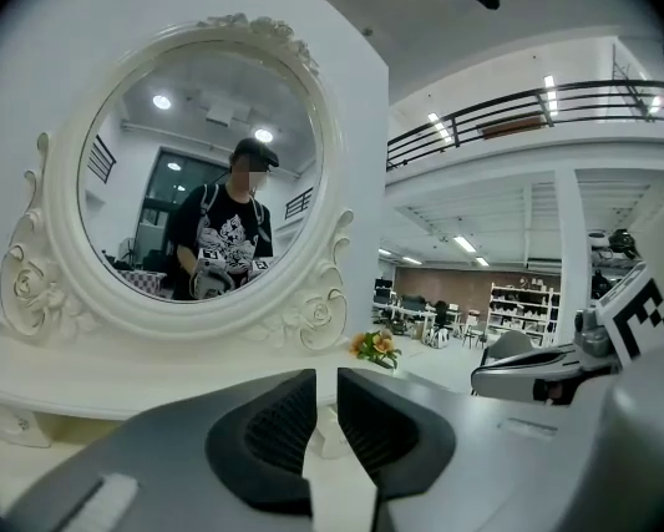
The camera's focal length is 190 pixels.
am i right that the spot at (x=158, y=324) is further from camera than the spot at (x=442, y=292)
No

am i right that the spot at (x=158, y=313) is further from camera than the spot at (x=391, y=211)
No

am i right that the spot at (x=459, y=300) is further from camera than the spot at (x=325, y=375)
Yes

Distance from the spot at (x=442, y=292) to the spot at (x=158, y=324)?
569 cm

distance from camera to the spot at (x=412, y=292)?
490 cm

